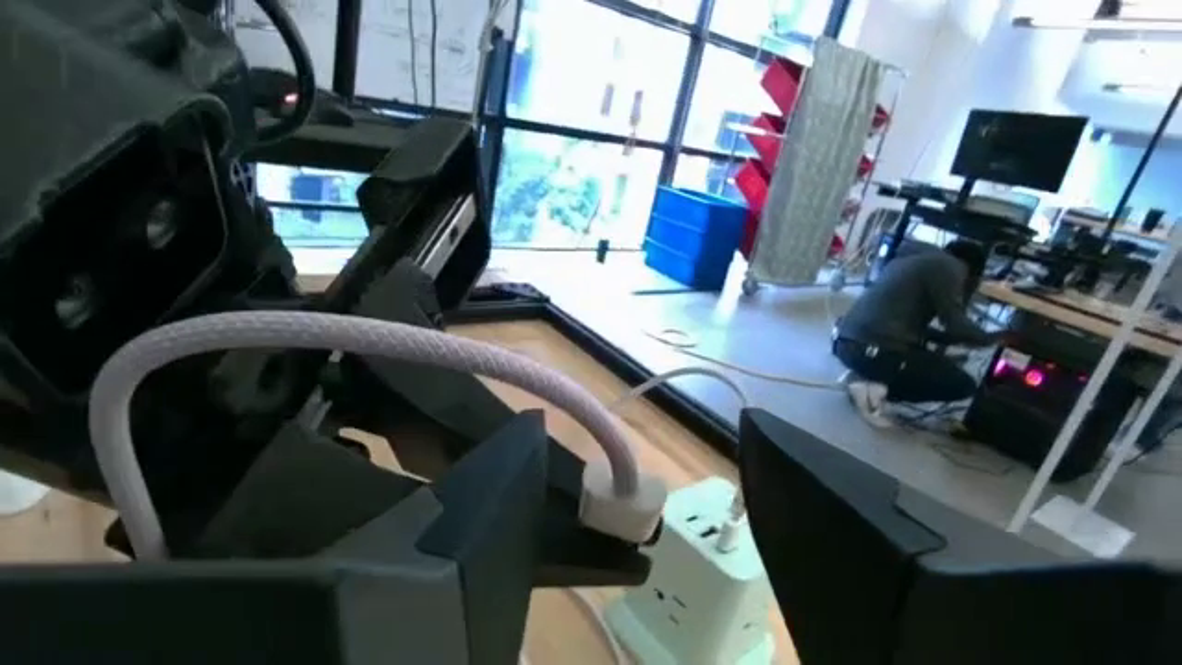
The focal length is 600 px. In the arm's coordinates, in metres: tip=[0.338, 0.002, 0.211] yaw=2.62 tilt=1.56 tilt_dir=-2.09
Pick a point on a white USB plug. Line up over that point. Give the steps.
White USB plug: at (621, 503)
Spot straight below the gripper: (631, 503)
Gap right in the picture: about -0.003 m
Gap up in the picture: about -0.005 m
Picture right, in the arm's axes = (cos(yaw), sin(yaw)) = (cos(2.62), sin(2.62)) = (-0.867, 0.498)
Picture up, in the arm's axes = (-sin(yaw), cos(yaw)) = (-0.498, -0.867)
Move = gap right * picture right + gap up * picture up = -0.003 * (-0.867, 0.498) + (-0.005) * (-0.498, -0.867) = (0.005, 0.003) m
Target = tip + move = (0.338, 0.002) + (0.005, 0.003) = (0.343, 0.005) m
Length of the move = sqrt(0.005^2 + 0.003^2) = 0.006 m
Lined up to begin with (within 0.02 m)? 0.006 < 0.02, so yes
